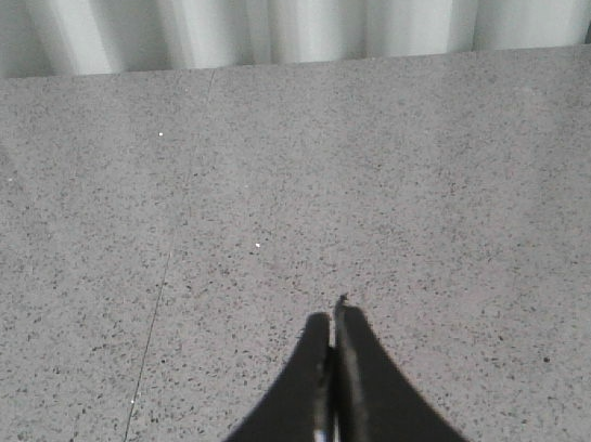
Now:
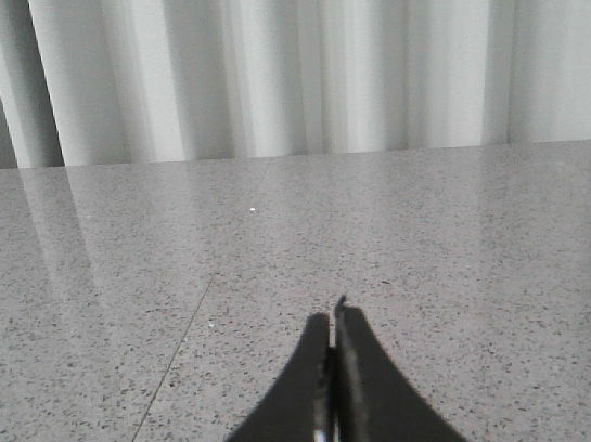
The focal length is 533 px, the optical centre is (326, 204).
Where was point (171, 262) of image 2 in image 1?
[114, 263]
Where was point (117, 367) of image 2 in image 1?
[72, 438]
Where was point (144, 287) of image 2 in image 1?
[87, 307]
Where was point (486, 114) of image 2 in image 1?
[454, 15]
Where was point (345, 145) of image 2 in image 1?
[296, 53]
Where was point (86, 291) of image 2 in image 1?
[23, 314]
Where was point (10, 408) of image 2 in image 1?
out of view
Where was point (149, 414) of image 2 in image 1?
out of view
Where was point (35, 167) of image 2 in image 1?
out of view
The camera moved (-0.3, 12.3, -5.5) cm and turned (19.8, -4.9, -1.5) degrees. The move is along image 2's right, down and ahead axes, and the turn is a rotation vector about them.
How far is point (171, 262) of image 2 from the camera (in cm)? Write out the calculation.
Same point in image 1: (114, 263)
Lens distortion: small
Corrected for the turn = (114, 263) rotated by (-19.8, 4.9, 1.5) degrees = (143, 454)
Disparity in y = 454 − 262 = 192 px
Pixels from centre = 454 − 204 = 250 px
Depth = (focal length × move down − pixels from centre × move ahead) / disparity = (533 × 12.3 − 250 × (-5.5)) / 192 = (6555.9 − (-1375)) / 192 = 7930.9 / 192 = 41.3 cm
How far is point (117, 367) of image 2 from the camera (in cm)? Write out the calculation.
Same point in image 1: (72, 438)
Lens distortion: small
Corrected for the turn = (72, 438) rotated by (-19.8, 4.9, 1.5) degrees = (61, 683)
Disparity in y = 683 − 367 = 316 px
Pixels from centre = 683 − 204 = 479 px
Depth = (focal length × move down − pixels from centre × move ahead) / disparity = (533 × 12.3 − 479 × (-5.5)) / 316 = (6555.9 − (-2634.5)) / 316 = 9190.4 / 316 = 29.1 cm
